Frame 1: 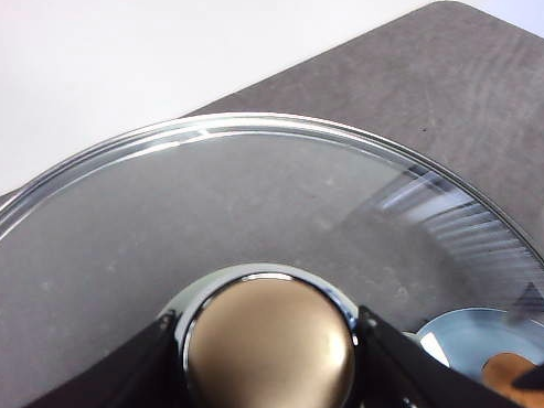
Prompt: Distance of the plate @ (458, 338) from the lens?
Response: 503 millimeters

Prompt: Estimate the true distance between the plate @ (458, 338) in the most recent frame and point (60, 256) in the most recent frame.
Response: 487 millimeters

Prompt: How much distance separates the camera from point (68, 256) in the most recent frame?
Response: 642 millimeters

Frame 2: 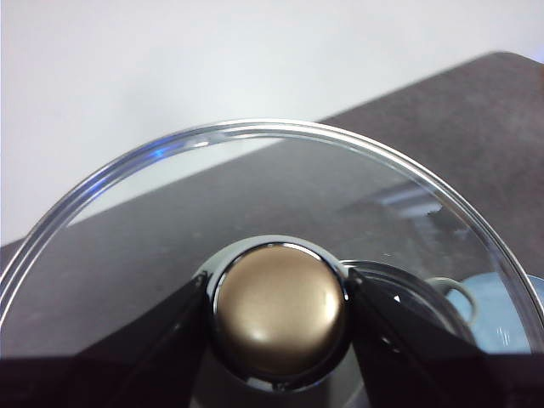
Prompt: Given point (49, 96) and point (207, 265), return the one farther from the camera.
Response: point (49, 96)

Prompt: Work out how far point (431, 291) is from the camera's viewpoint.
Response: 413 millimeters

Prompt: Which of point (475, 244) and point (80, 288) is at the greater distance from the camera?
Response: point (80, 288)

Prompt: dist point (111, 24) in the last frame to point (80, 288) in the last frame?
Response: 458 millimeters

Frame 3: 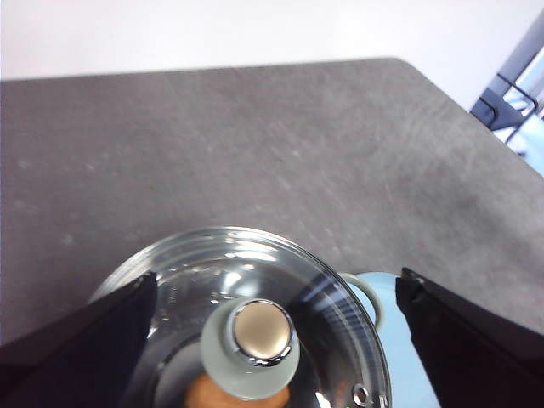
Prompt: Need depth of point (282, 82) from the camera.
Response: 853 millimeters

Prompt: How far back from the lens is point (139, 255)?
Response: 330 millimeters

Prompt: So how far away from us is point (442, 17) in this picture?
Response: 1106 millimeters

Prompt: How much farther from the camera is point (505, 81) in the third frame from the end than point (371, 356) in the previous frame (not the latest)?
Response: 805 millimeters

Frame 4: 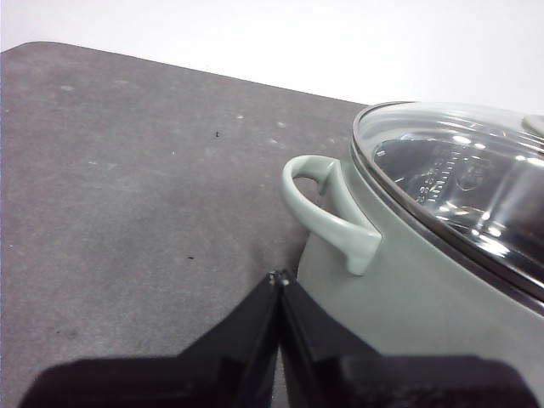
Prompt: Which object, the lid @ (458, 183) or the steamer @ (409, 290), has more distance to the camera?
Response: the lid

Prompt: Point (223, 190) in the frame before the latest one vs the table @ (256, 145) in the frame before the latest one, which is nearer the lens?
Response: point (223, 190) in the frame before the latest one

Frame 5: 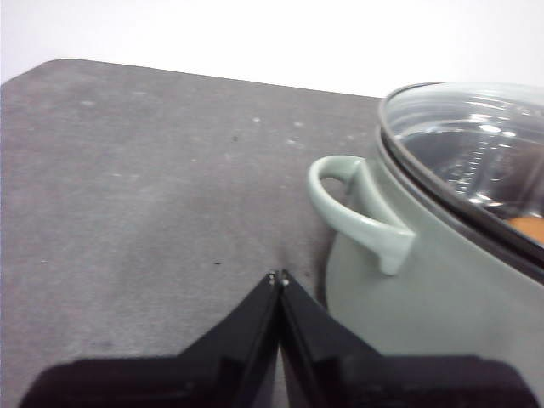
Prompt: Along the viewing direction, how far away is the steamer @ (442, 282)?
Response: 165 millimeters

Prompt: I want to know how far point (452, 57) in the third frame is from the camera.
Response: 1302 millimeters

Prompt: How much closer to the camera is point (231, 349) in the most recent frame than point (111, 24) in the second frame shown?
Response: 564 millimeters

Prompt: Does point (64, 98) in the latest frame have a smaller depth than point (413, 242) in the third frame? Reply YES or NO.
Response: YES

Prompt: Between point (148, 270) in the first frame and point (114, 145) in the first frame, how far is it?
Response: 430 millimeters

